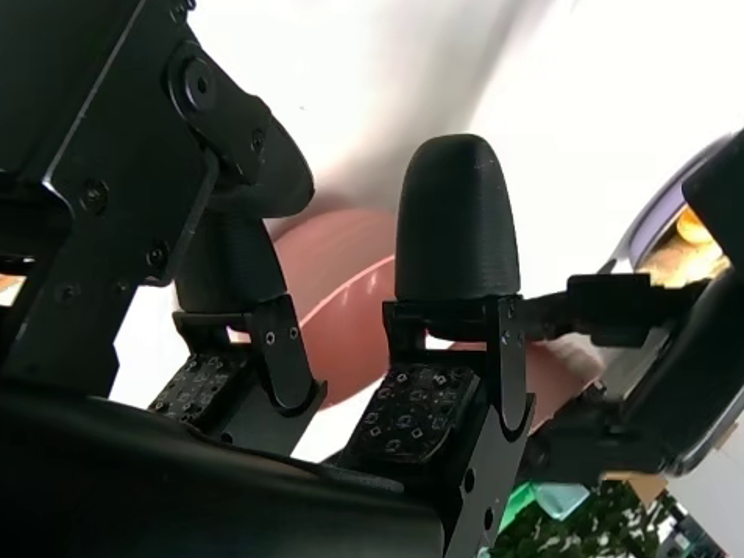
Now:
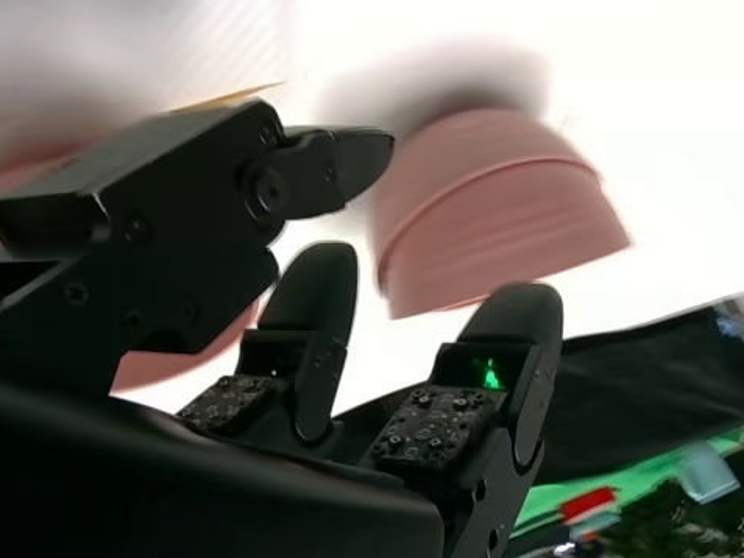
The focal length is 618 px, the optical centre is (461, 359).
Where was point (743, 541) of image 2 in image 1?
[598, 540]
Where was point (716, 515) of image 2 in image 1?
[571, 523]
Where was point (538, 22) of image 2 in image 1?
[363, 135]
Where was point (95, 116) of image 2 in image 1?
out of view
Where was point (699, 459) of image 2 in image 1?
hidden
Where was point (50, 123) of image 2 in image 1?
out of view
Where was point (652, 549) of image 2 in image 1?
out of view
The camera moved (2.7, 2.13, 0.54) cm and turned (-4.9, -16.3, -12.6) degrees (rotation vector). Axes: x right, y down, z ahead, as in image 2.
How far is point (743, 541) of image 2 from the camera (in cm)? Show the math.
Same point in image 1: (598, 540)
Lens distortion: small
With the camera's turn undone = (598, 540) rotated by (4.9, 16.3, 12.6) degrees = (750, 547)
Parallax in x = 750 - 743 = 7 px, too small to triangulate
Depth: about 317.8 cm
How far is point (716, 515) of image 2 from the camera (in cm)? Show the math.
Same point in image 1: (571, 523)
Lens distortion: small
With the camera's turn undone = (571, 523) rotated by (4.9, 16.3, 12.6) degrees = (724, 521)
Parallax in x = 724 - 716 = 8 px, too small to triangulate
Depth: about 319.8 cm
